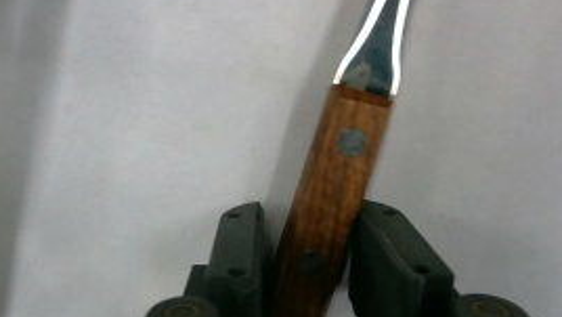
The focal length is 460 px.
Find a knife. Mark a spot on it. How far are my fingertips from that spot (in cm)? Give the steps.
Where the fingertips would meet: pixel (309, 238), depth ≈ 11.4 cm
Knife: pixel (311, 250), depth ≈ 8.8 cm
Forward = object depth - fingertip depth = 8.8 - 11.4 = -2.6 cm
Right of the fingertips ≈ -0.2 cm
Down from the fingertips ≈ 0.1 cm
Distance = √(forward² + right² + down²) = √((-2.6)² + (-0.2)² + 0.1²) = 2.6 cm
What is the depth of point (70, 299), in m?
0.11
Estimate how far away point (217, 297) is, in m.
0.07
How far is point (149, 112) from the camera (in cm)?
10.5
